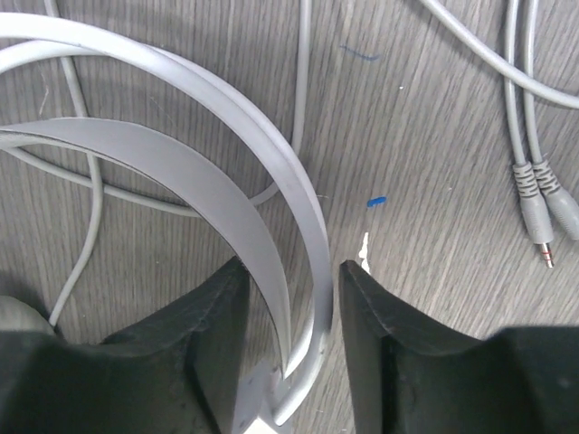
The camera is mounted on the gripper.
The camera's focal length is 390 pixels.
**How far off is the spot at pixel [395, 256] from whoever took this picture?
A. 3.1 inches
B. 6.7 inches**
B. 6.7 inches

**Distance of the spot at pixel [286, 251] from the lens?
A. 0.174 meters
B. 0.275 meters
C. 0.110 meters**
A. 0.174 meters

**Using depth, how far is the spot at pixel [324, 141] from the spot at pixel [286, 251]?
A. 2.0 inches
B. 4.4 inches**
A. 2.0 inches

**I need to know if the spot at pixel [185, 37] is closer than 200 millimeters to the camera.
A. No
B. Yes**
B. Yes

